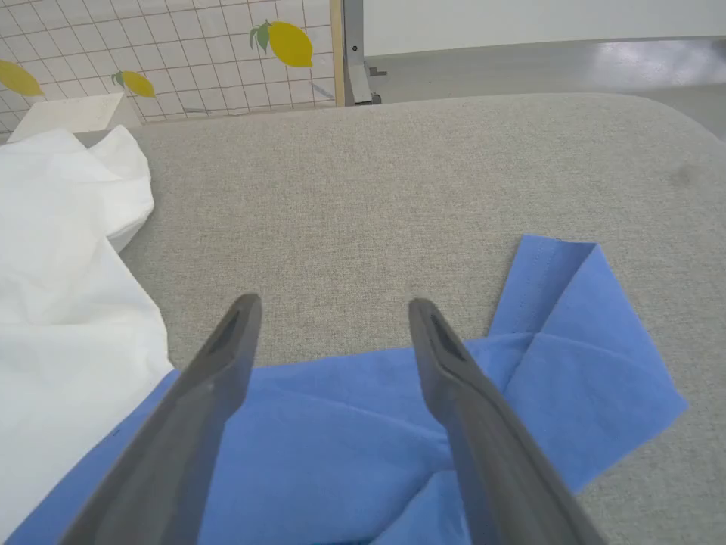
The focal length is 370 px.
From where this photo was taken, how far away is the spot at pixel (x=140, y=40)?
~62.4 cm
Does the spot at pixel (x=451, y=412) or the spot at pixel (x=333, y=267) sit farther from the camera?
the spot at pixel (x=333, y=267)
Say which is more distant from the camera: the spot at pixel (x=412, y=188) or the spot at pixel (x=279, y=88).
the spot at pixel (x=279, y=88)
Find the depth of the spot at pixel (x=538, y=464).
~6.4 cm
In the actual world, the spot at pixel (x=333, y=267) is how far from the spot at pixel (x=451, y=412)?
~15.2 cm
camera to the spot at pixel (x=668, y=228) distance pls
~25.8 cm
